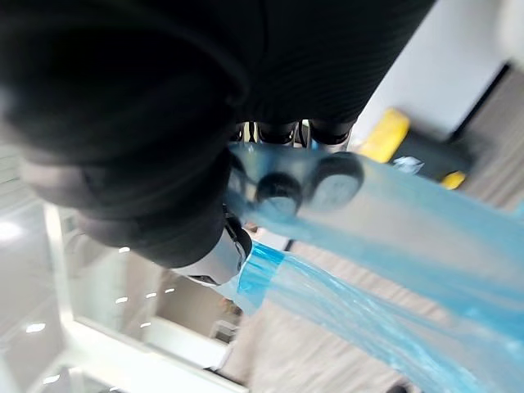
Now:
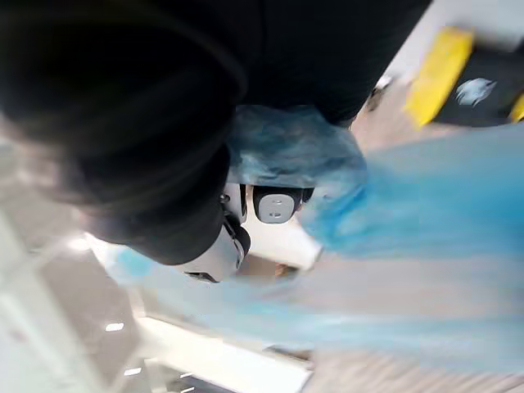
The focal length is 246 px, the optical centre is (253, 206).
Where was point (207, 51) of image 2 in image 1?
on the gripper
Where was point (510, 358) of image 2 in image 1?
out of view
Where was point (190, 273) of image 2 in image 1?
on the gripper
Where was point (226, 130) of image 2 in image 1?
on the gripper
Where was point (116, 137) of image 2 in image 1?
on the gripper
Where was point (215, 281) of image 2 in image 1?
on the gripper
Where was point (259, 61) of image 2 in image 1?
on the gripper
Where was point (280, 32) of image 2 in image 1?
on the gripper
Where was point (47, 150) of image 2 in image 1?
on the gripper
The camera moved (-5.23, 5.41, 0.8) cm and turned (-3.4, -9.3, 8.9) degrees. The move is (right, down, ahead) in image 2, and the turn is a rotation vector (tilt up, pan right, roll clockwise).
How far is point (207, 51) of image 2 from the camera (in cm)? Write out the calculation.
Same point in image 1: it moves with the camera, so can't triangulate
Depth by eye ≈ 4.5 cm
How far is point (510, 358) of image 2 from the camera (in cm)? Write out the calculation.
Same point in image 1: out of view, so can't triangulate
Depth by eye ≈ 12.6 cm
